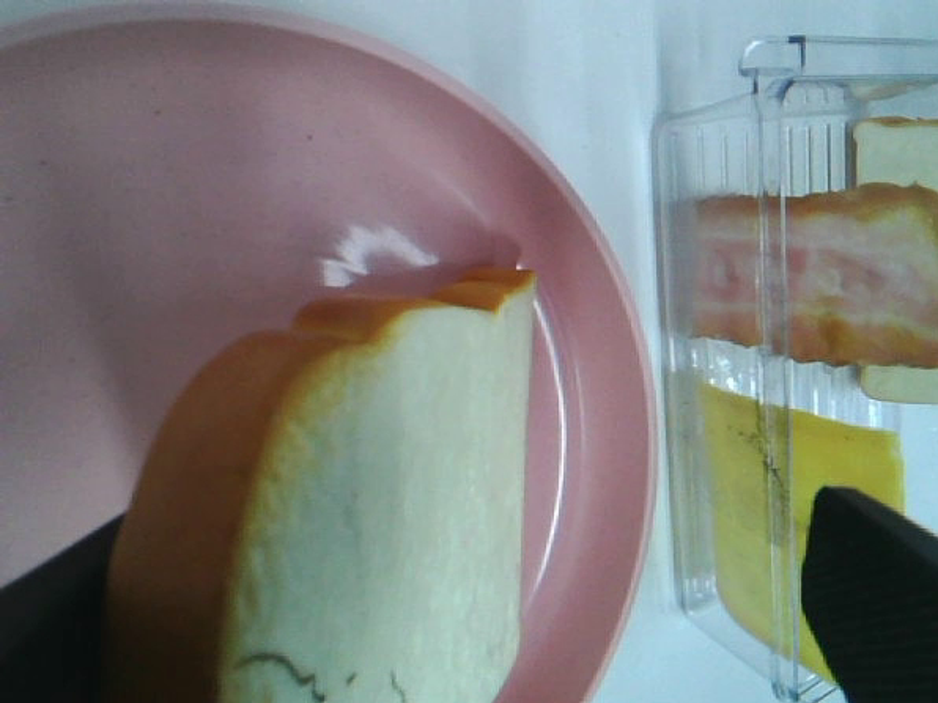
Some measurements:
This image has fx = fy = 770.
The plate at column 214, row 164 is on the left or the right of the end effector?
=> left
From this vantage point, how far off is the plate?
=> about 166 mm
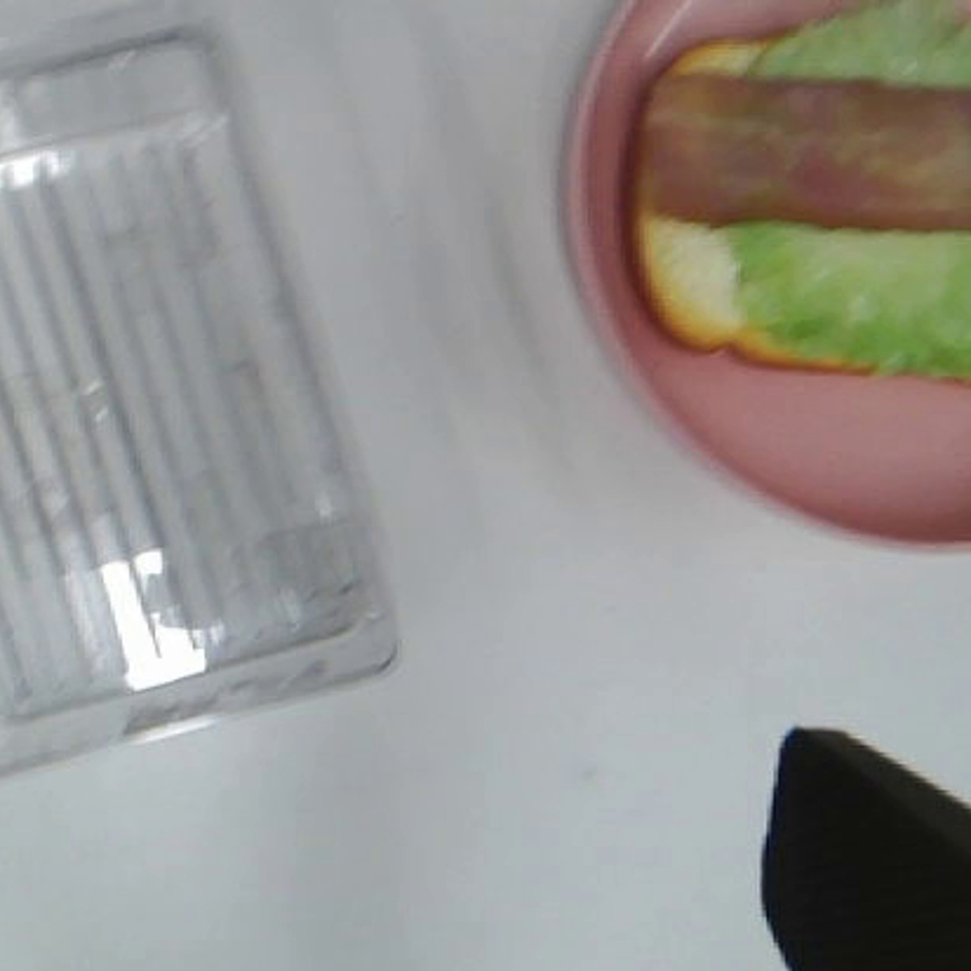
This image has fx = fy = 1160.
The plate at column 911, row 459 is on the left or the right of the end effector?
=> right
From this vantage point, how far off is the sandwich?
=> about 340 mm
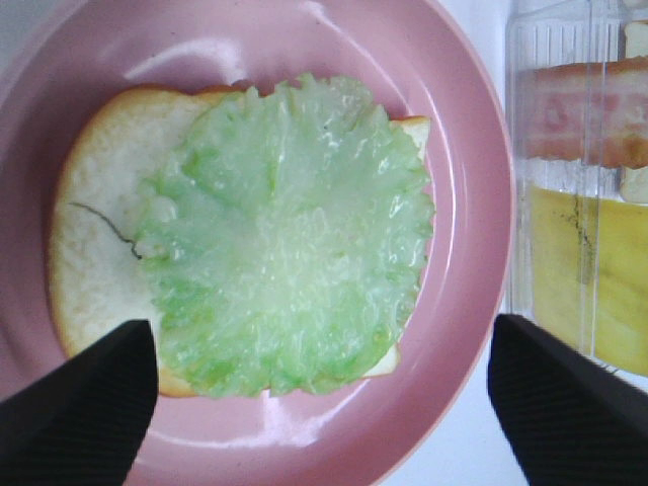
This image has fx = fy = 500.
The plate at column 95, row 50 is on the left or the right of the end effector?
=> left
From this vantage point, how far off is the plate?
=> about 139 mm
